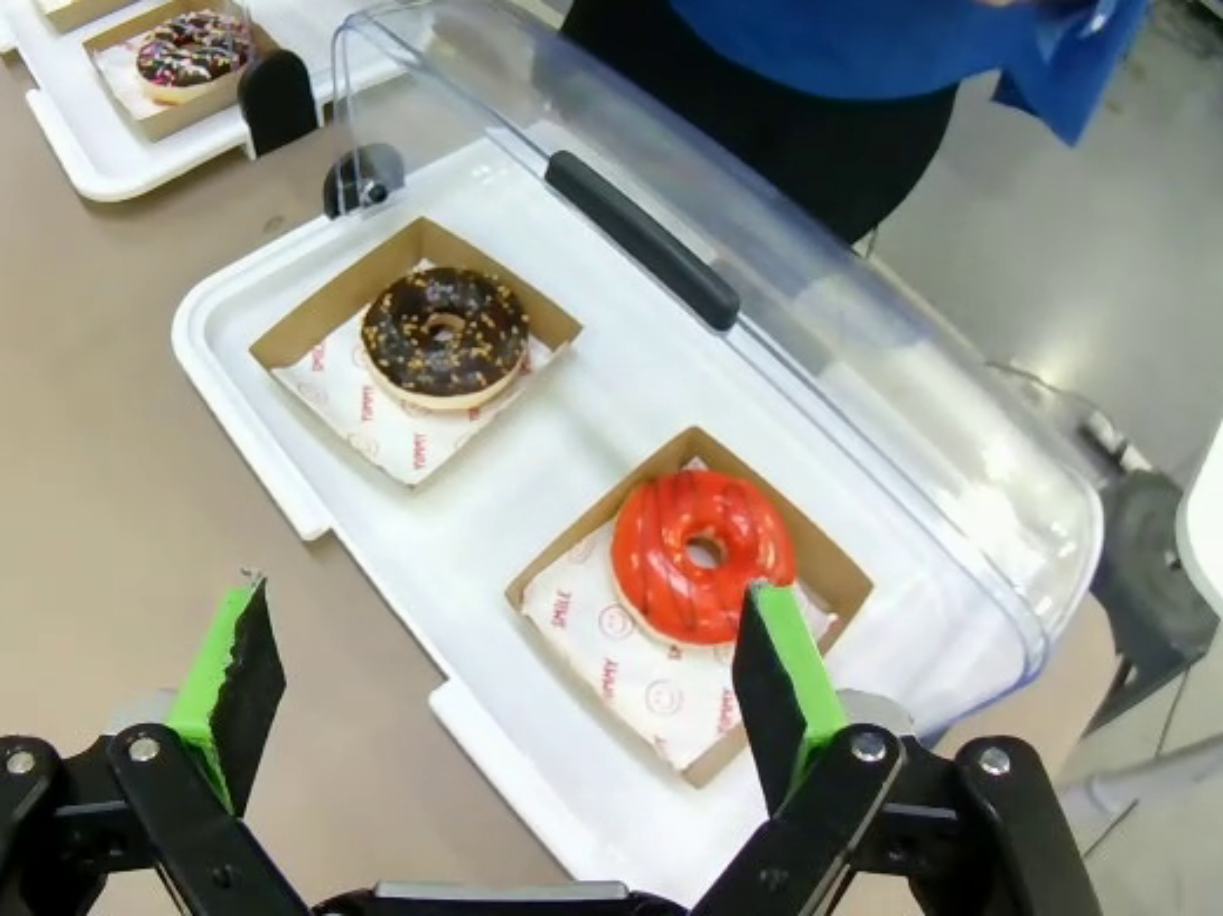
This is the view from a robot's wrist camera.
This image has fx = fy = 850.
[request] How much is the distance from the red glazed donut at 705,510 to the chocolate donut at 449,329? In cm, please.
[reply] About 17.5 centimetres, straight-line.
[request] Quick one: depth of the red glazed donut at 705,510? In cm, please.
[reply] Estimated at 40.8 centimetres.
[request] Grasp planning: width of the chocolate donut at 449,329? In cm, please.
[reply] It measures about 9.2 centimetres.
